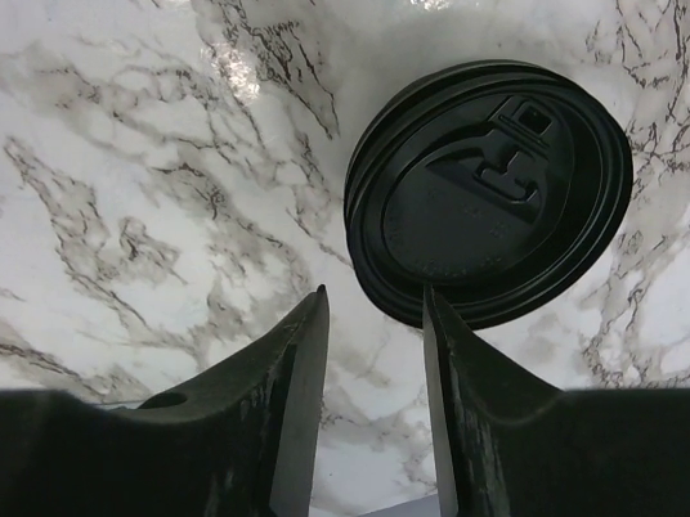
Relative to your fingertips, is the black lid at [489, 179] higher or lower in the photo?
higher

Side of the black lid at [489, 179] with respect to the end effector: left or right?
right

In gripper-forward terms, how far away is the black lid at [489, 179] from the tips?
3.6cm

